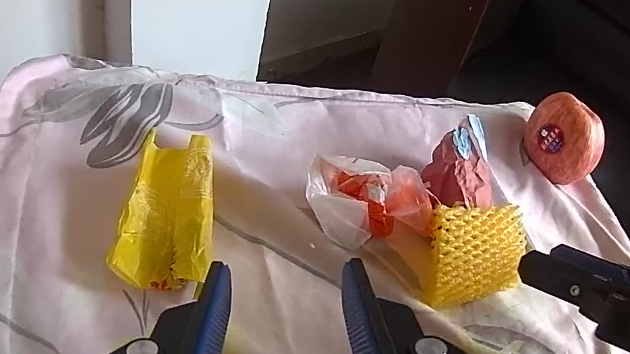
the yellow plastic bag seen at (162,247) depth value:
8.1 in.
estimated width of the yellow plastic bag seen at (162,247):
1.8 in.
